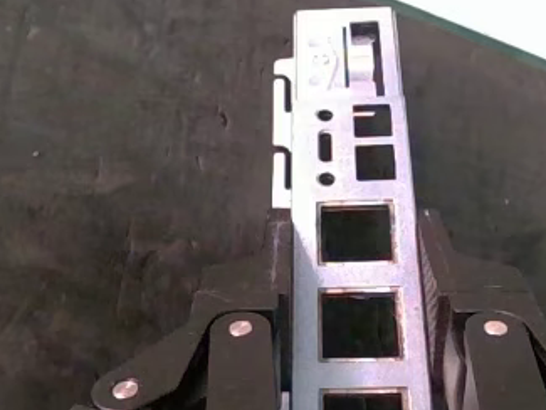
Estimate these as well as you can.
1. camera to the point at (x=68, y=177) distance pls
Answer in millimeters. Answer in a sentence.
In this image, the depth of the point at (x=68, y=177) is roughly 164 mm.
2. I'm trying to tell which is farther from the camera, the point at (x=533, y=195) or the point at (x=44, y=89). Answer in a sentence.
Of the point at (x=533, y=195) and the point at (x=44, y=89), the camera is farther from the point at (x=533, y=195).
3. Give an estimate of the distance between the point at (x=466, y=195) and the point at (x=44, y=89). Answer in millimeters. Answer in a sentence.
The point at (x=44, y=89) lies at a distance from the point at (x=466, y=195) of about 122 mm.
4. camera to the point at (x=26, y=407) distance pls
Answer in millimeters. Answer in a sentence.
The range from the camera to the point at (x=26, y=407) is 137 mm.
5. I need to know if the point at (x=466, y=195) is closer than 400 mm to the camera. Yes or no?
yes
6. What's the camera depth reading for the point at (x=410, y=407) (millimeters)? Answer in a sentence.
In camera coordinates, the point at (x=410, y=407) has a depth of 134 mm.
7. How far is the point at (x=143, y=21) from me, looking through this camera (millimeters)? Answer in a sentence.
From the look of it, the point at (x=143, y=21) is 193 mm from the camera.
